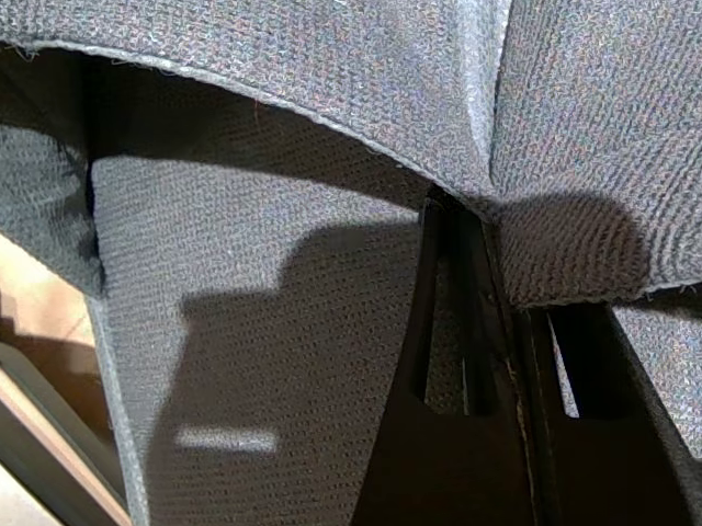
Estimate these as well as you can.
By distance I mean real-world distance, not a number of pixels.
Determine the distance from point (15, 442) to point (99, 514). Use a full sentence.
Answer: A string stretched from point (15, 442) to point (99, 514) would measure 0.055 m.
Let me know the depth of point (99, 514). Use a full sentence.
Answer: Point (99, 514) lies at roughly 0.380 m from the camera.
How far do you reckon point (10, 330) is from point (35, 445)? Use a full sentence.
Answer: Point (10, 330) and point (35, 445) are 0.250 m apart.
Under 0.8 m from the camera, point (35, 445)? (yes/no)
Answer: Yes.
